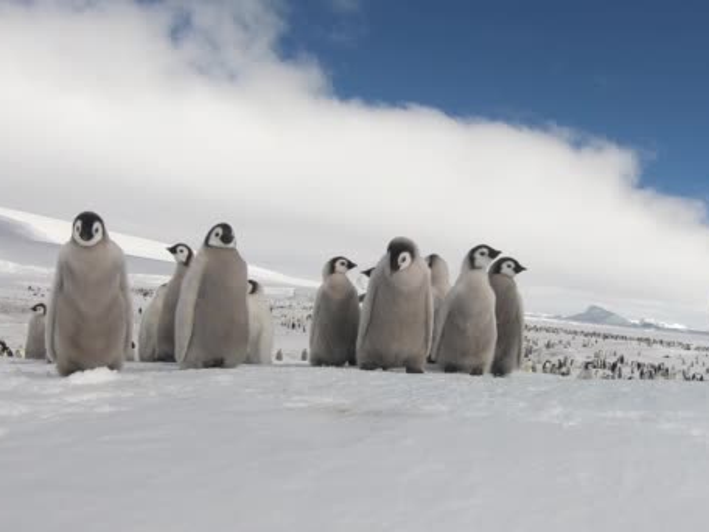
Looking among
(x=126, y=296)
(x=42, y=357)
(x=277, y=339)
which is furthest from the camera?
(x=277, y=339)

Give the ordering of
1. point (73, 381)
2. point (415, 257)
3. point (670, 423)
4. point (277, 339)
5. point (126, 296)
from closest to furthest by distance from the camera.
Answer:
point (670, 423) → point (73, 381) → point (126, 296) → point (415, 257) → point (277, 339)

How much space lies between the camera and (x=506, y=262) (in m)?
8.85

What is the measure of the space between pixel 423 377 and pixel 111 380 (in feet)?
8.14

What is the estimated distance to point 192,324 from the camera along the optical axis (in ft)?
23.8

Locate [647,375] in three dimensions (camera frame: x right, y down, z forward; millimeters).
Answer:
(12415, 4643, 30878)

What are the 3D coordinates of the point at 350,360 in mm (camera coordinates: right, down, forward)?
(-45, 1136, 8938)

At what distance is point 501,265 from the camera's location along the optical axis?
886 centimetres

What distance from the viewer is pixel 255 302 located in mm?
10396

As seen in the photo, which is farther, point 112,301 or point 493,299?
point 493,299

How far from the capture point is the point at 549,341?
4291 cm

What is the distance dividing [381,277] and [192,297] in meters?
1.97

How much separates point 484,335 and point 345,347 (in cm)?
190

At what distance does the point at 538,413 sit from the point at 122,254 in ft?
13.8

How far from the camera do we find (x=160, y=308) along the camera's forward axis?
981cm

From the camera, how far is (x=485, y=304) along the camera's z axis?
25.1ft

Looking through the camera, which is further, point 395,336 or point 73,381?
point 395,336

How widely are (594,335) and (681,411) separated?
5829 cm

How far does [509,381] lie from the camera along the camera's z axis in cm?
575

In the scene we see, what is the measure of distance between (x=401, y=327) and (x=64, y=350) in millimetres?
3253

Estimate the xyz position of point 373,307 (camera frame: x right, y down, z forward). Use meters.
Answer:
(0.21, 0.44, 7.83)

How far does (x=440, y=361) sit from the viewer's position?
26.4 feet

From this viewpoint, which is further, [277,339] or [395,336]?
[277,339]
